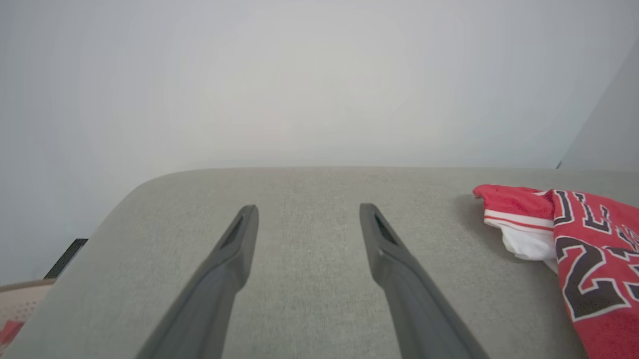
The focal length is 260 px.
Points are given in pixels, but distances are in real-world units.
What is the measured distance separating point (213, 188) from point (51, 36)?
395mm

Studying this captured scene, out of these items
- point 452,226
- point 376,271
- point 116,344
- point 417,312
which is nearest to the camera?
point 417,312

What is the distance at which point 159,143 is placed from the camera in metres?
0.55

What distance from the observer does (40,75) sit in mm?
433

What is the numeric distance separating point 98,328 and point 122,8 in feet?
1.51

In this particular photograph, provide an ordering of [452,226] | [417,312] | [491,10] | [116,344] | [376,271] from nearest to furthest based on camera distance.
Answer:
[417,312] → [376,271] → [116,344] → [452,226] → [491,10]

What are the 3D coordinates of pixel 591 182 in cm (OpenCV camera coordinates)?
(47.0, 0.5, 43.3)

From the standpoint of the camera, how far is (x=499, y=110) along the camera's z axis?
573 mm

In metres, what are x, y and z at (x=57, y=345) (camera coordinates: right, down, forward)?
(-0.234, 0.150, 0.212)

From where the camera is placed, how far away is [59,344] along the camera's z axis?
21.4 cm

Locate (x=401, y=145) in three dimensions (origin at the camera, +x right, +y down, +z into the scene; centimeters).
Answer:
(19.3, -7.9, 60.6)

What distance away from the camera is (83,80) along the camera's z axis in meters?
0.45

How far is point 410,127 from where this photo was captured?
0.58 meters

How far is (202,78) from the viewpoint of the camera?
47.0cm

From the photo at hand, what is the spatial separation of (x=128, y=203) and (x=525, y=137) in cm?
84.8

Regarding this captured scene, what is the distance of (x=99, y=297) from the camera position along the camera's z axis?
250mm

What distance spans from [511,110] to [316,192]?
515 millimetres

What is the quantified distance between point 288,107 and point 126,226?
0.34 m

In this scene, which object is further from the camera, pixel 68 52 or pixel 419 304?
pixel 68 52

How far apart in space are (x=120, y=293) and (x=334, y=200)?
26.3 centimetres

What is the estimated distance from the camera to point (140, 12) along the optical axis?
0.39m

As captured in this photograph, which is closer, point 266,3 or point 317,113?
point 266,3

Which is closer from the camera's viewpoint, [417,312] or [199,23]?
[417,312]
